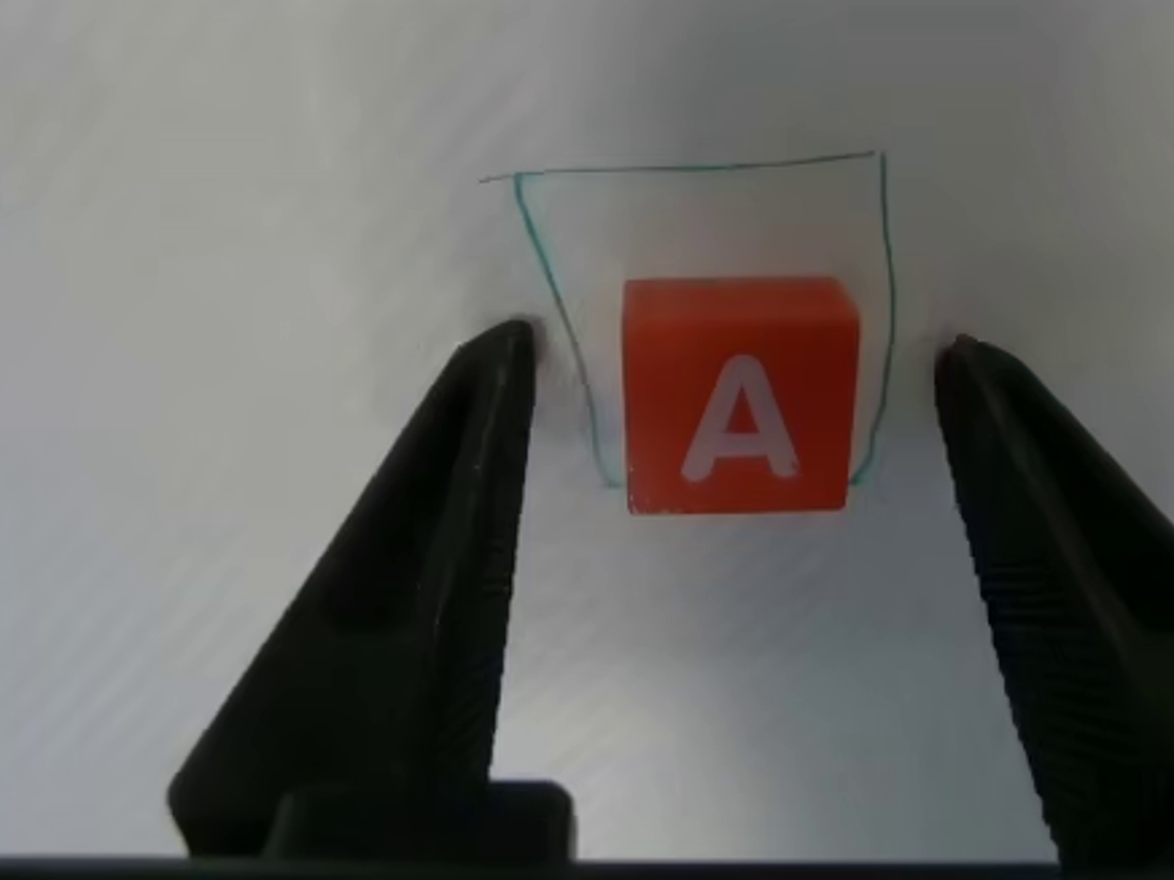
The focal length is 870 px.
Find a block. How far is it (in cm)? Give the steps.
Position in the image: (739, 396)
Edges: (740, 278), (740, 512)
Size in pixels = 512 − 278 = 234 px
True size ≈ 3.1 cm
Distance from the camera = focal length × true size / size in pixels = 870 × 3.1 / 234 = 11.5 cm
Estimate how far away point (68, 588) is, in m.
0.138
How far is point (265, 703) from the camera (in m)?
0.072
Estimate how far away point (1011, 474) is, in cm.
9.9
